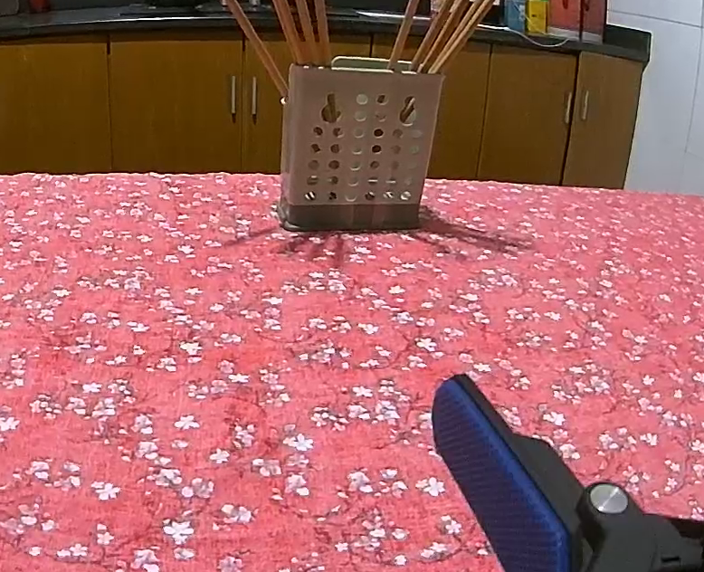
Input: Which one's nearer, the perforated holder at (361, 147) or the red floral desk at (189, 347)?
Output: Closer: the red floral desk
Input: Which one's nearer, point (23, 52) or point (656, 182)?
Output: Closer: point (23, 52)
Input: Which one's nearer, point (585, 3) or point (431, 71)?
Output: Closer: point (431, 71)
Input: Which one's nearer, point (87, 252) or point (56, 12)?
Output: Closer: point (87, 252)
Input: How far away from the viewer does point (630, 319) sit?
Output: 40.1 cm.
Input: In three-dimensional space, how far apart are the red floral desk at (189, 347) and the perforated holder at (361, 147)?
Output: Looks like 23.1 cm.
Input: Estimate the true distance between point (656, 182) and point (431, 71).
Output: Close to 185.1 cm.
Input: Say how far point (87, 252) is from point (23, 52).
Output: Around 120.9 cm.
